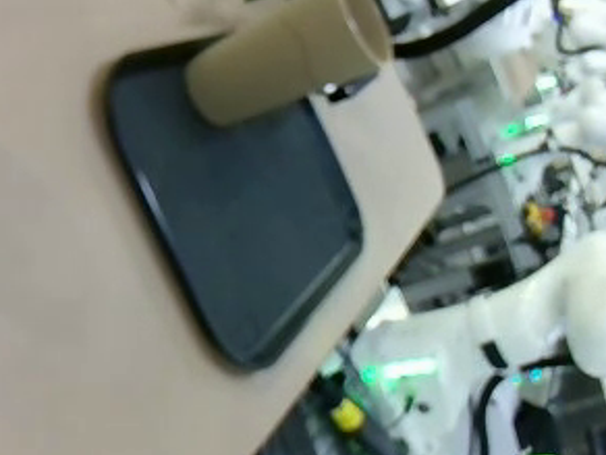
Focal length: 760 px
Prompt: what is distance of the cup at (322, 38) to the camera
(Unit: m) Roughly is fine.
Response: 0.55 m

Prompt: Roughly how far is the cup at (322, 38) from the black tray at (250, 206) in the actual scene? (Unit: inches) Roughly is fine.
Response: 7 in

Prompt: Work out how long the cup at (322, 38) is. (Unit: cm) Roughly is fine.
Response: 17 cm

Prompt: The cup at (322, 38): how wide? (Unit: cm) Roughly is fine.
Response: 7 cm

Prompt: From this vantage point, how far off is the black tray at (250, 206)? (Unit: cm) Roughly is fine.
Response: 66 cm

